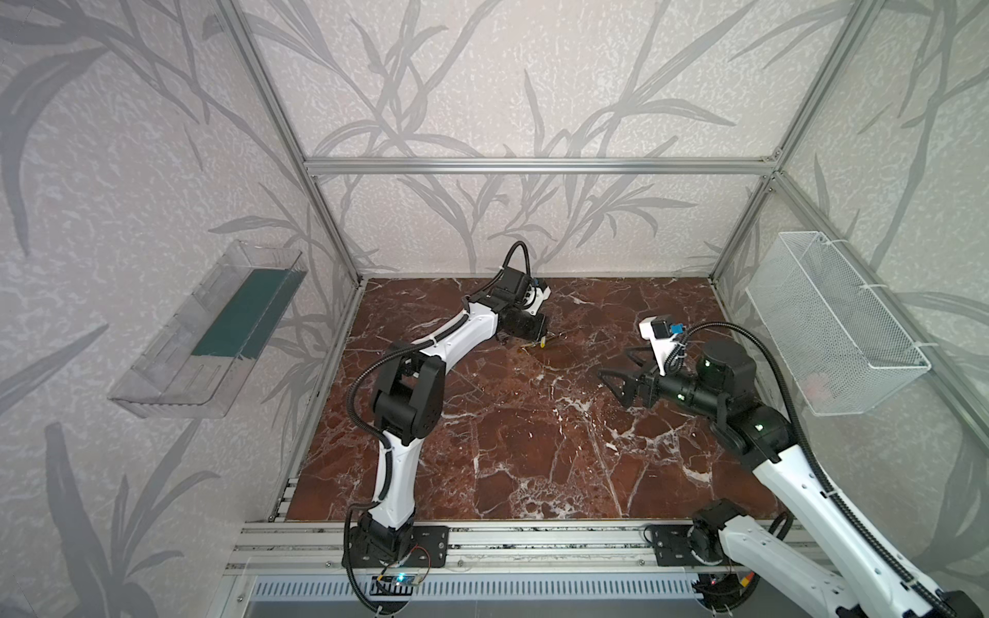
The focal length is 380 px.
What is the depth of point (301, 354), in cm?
99.2
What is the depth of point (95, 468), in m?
0.515
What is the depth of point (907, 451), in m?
0.668
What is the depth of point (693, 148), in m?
0.965
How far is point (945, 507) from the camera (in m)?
0.609
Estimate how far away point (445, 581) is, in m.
0.716
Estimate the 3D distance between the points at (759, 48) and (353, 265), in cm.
119.6
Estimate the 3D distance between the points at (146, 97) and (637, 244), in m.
1.138
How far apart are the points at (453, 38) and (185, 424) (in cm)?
88.3
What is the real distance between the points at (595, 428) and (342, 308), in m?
0.867
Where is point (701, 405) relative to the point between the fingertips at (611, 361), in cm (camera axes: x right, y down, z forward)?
11.0, 5.0, -11.9
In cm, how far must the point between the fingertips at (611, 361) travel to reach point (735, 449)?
24.5
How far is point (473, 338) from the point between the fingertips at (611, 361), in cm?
25.9
